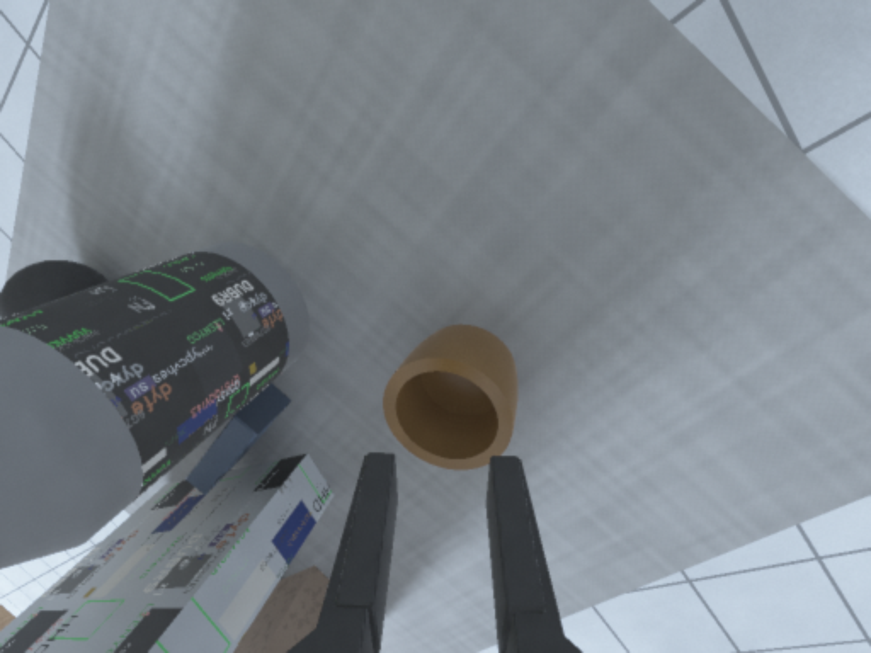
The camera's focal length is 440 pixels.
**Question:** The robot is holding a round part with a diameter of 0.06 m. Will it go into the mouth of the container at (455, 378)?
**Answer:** nope

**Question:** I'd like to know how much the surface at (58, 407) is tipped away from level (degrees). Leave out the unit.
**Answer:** 90

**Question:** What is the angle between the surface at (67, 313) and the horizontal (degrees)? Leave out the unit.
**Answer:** 90

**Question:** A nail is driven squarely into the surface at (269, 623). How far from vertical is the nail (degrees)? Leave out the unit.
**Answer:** 90

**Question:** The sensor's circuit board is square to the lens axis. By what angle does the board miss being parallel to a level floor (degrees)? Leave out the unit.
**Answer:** 30

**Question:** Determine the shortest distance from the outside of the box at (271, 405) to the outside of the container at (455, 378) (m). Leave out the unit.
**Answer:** 0.06

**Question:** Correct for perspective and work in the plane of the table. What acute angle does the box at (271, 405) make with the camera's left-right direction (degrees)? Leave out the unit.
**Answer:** 50

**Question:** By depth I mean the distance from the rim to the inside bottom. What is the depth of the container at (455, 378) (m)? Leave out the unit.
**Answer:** 0.02

